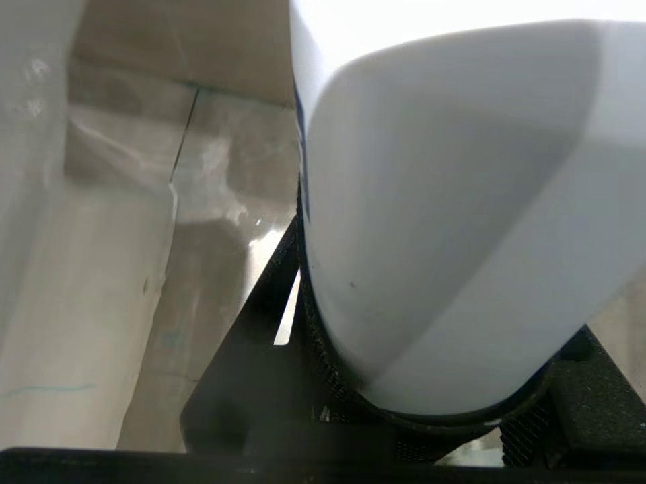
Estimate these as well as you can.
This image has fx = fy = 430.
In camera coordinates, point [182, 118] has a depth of 23 inches.
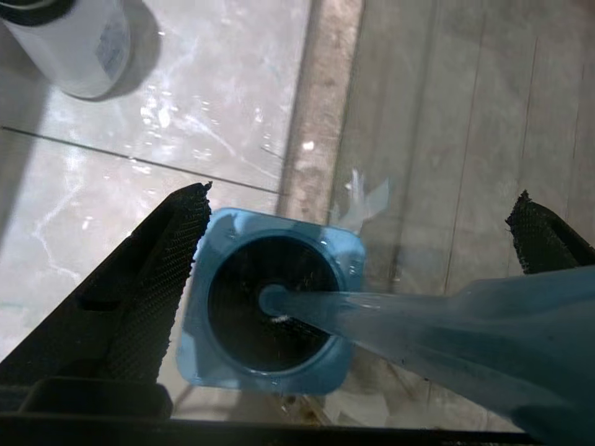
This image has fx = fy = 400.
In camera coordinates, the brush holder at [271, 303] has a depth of 9 inches.
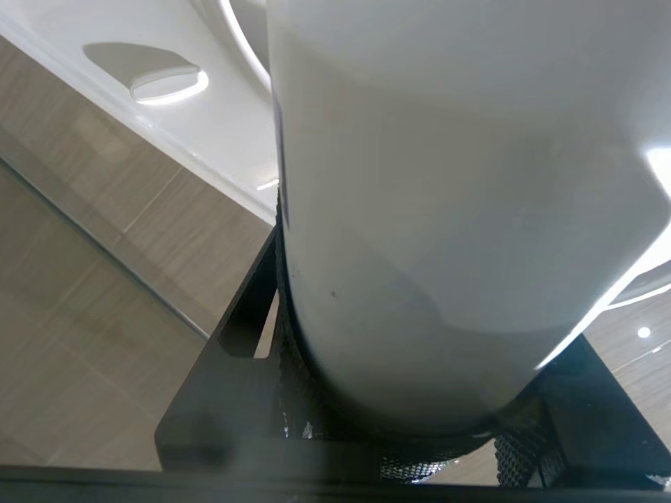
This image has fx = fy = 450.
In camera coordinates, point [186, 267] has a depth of 26 inches.
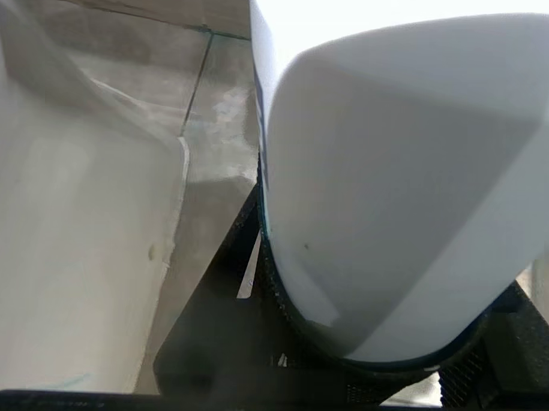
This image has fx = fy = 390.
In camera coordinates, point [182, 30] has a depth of 19 inches.
